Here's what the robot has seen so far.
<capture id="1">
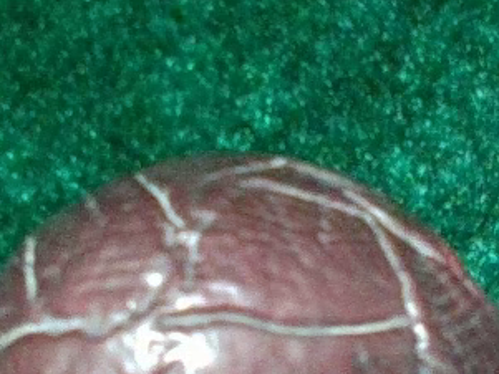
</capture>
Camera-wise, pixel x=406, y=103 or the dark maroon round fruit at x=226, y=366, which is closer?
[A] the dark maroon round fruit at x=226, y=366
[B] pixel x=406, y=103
[A] the dark maroon round fruit at x=226, y=366

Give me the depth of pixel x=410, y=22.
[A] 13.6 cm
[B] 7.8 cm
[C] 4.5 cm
[A] 13.6 cm

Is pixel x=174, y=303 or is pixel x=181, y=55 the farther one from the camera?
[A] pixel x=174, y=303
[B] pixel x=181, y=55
[B] pixel x=181, y=55

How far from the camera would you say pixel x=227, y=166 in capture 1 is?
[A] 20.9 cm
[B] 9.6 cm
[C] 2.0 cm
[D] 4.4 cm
[B] 9.6 cm

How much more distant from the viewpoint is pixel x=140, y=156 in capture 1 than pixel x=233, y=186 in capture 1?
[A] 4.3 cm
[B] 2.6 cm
[A] 4.3 cm

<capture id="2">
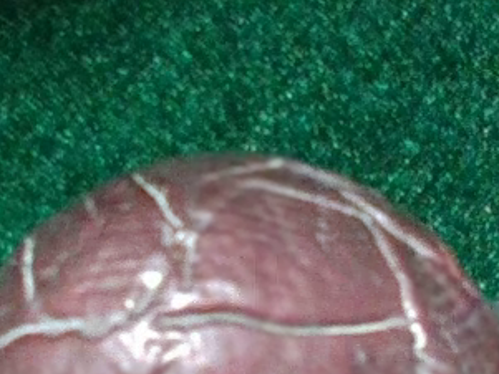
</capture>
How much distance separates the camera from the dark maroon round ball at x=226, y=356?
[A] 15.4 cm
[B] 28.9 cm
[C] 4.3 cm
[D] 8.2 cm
[D] 8.2 cm

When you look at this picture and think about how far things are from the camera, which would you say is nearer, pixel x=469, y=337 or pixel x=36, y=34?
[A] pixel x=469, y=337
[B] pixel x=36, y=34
[A] pixel x=469, y=337

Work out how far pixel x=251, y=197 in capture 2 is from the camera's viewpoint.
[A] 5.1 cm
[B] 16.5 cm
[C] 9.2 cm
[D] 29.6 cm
[C] 9.2 cm

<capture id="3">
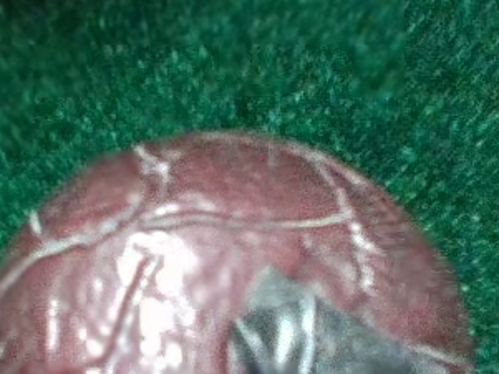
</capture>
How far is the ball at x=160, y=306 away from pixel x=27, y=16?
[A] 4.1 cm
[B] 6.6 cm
[B] 6.6 cm

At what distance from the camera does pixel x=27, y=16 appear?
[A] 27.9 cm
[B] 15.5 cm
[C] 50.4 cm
[B] 15.5 cm

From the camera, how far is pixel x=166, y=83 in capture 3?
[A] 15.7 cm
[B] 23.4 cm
[A] 15.7 cm

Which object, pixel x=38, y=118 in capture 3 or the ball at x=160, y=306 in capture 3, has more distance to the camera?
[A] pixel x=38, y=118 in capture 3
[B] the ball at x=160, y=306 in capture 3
[A] pixel x=38, y=118 in capture 3

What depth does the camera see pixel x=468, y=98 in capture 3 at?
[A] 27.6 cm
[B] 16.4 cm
[B] 16.4 cm

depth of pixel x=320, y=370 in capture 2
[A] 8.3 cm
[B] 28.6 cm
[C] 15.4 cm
[A] 8.3 cm

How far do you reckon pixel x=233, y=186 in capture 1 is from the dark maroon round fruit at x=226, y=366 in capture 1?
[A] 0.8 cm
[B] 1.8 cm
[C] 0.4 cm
[B] 1.8 cm

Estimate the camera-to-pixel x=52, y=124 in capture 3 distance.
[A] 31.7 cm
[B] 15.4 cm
[B] 15.4 cm

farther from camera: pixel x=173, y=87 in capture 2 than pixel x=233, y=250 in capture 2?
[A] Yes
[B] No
[A] Yes

